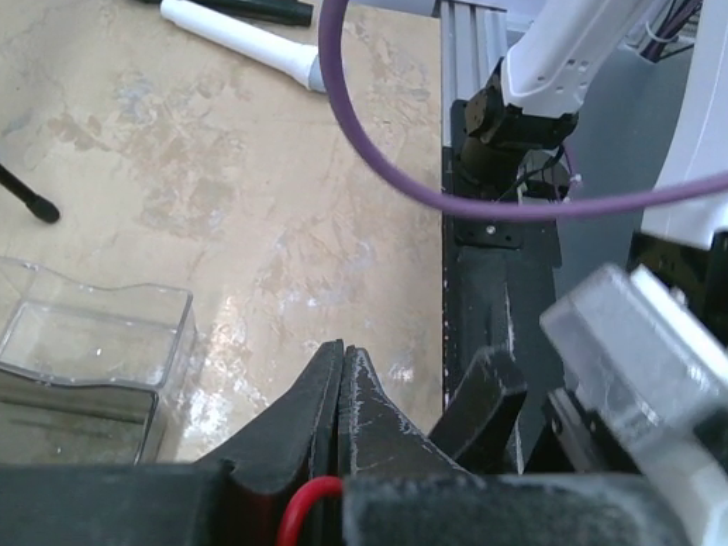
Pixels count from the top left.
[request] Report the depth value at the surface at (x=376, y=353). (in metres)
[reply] 0.491
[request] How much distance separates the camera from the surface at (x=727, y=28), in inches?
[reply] 8.4
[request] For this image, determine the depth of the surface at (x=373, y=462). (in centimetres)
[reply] 7.5
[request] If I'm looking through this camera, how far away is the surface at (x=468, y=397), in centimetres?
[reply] 19.3
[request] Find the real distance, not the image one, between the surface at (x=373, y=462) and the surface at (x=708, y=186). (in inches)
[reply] 7.9
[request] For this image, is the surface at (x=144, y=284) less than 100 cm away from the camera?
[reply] Yes.
